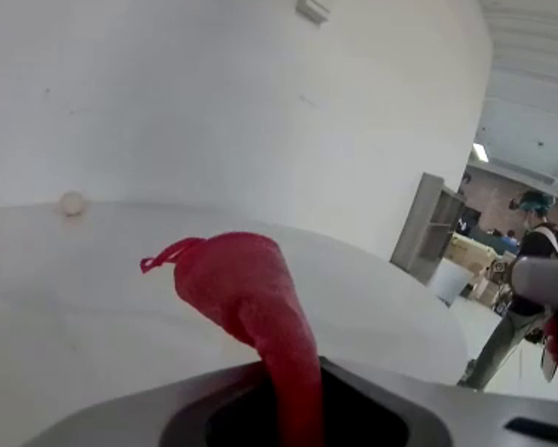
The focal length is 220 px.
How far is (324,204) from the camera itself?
0.76m

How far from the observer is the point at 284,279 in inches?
4.01

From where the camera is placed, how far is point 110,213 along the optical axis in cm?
37.0

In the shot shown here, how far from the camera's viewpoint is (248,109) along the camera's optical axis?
50.8 cm

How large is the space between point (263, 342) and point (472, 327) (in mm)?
2752

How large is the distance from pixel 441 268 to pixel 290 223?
142.9cm

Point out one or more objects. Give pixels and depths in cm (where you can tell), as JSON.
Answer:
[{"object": "table", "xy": [0, 320]}, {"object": "cloth", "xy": [261, 308], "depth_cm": 8.9}]

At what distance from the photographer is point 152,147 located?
0.42 m

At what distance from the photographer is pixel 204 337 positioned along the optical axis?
0.620ft

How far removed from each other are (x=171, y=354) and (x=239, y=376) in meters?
0.13

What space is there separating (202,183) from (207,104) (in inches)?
6.82

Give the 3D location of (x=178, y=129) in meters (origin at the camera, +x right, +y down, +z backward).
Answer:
(-0.209, -0.198, -0.443)

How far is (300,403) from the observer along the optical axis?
0.229 feet

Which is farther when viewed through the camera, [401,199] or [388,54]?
[401,199]

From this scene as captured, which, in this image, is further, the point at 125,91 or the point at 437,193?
the point at 437,193

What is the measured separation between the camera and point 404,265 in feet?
3.81

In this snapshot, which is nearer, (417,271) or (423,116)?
(423,116)

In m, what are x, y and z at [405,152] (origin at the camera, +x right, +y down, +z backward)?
(0.584, -0.348, -0.942)
